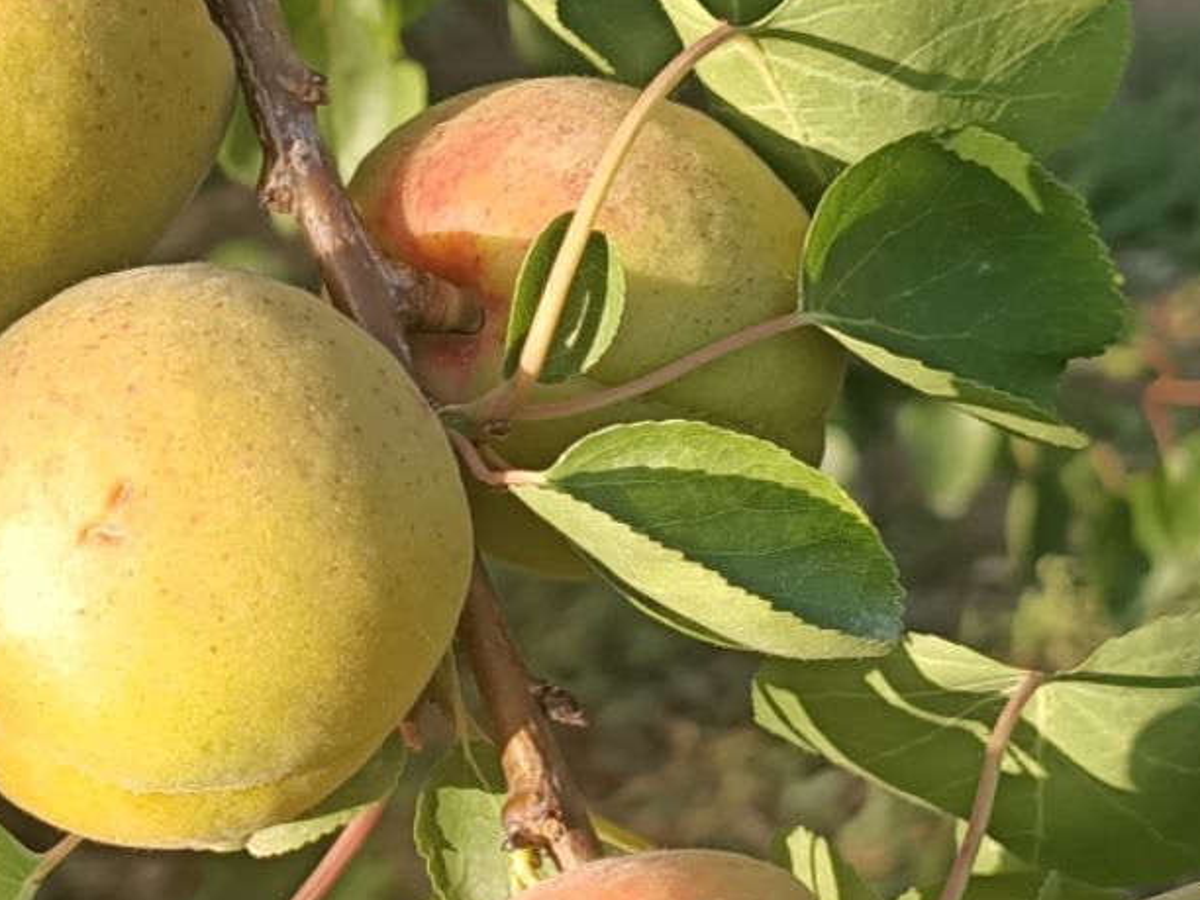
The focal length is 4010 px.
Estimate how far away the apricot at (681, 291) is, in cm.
34.7
